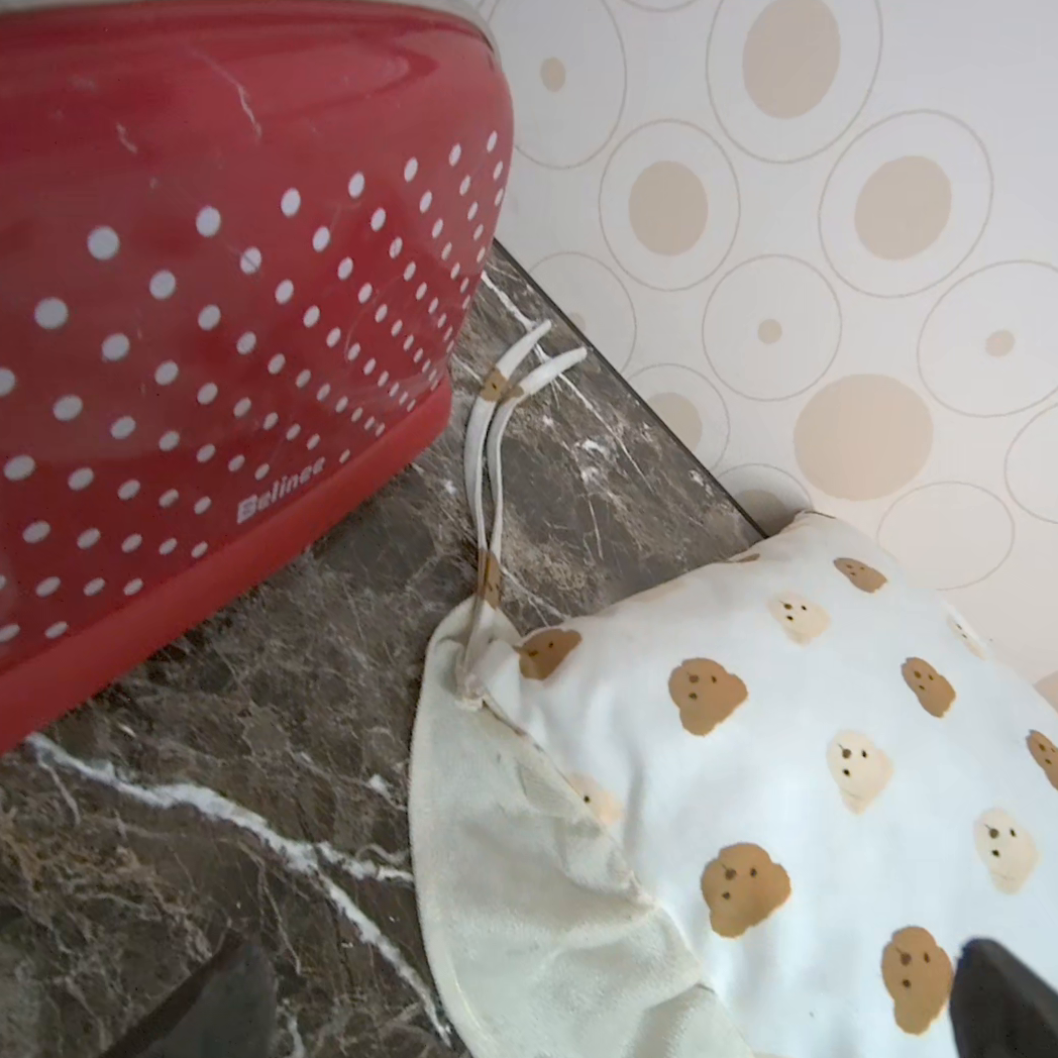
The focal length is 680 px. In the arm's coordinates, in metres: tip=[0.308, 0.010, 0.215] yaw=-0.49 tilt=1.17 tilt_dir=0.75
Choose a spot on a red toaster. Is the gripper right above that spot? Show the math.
Red toaster: pixel (67, 253)
Where the gripper would land: (241, 1036)
Offset right in the picture ~ -0.103 m
Offset up in the picture ~ 0.115 m
Picture right, in the arm's axes = (cos(yaw), sin(yaw)) = (cos(-0.49), sin(-0.49)) = (0.882, -0.471)
Picture up, in the arm's axes = (-sin(yaw), cos(yaw)) = (0.471, 0.882)
Move = offset right * picture right + offset up * picture up = -0.103 * (0.882, -0.471) + 0.115 * (0.471, 0.882) = (-0.037, 0.150) m
Target = tip + move = (0.308, 0.010) + (-0.037, 0.150) = (0.271, 0.160) m
Length of the move = sqrt((-0.037)**2 + 0.150**2) = 0.154 m
Lined up (within 0.02 m)? 0.154 >= 0.02, so no
